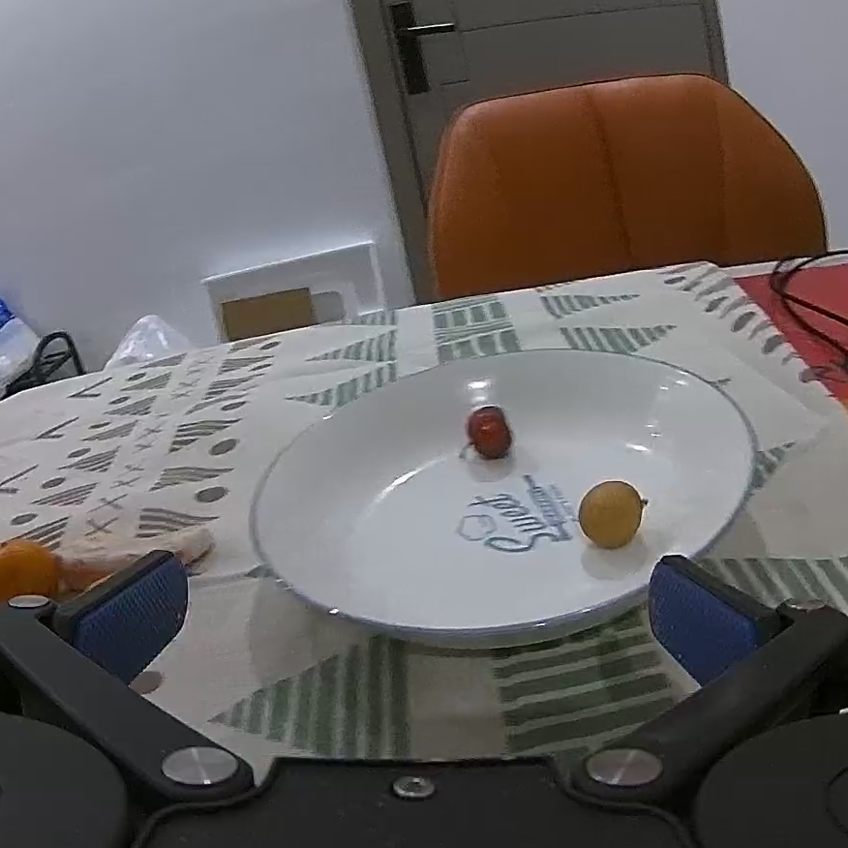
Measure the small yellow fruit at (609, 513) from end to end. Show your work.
True span ≈ 2.6 cm
Edges: (595, 543), (625, 483)
Span in pixels = √((625 - 595)² + (543 - 483)²) = 67 px
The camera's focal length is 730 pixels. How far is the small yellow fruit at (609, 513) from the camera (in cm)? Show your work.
Depth = focal length × true span / span in pixels = 730 × 2.6 / 67 = 28.3 cm
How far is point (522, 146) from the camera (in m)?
0.802
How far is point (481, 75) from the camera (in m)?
1.623
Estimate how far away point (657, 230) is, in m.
0.824
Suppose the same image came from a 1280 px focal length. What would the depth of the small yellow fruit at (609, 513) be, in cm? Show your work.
Depth = focal length × true span / span in pixels = 1280 × 2.6 / 67 = 49.7 cm
